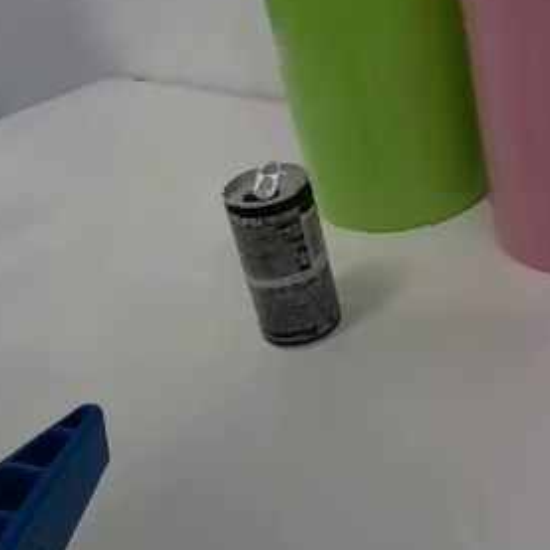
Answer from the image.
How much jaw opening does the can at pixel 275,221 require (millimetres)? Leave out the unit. 49
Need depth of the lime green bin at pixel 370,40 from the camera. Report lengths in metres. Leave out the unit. 0.532
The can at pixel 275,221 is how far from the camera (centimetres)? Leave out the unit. 44.4
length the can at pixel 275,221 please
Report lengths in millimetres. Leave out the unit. 112
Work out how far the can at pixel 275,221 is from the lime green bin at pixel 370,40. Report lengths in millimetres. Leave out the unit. 157
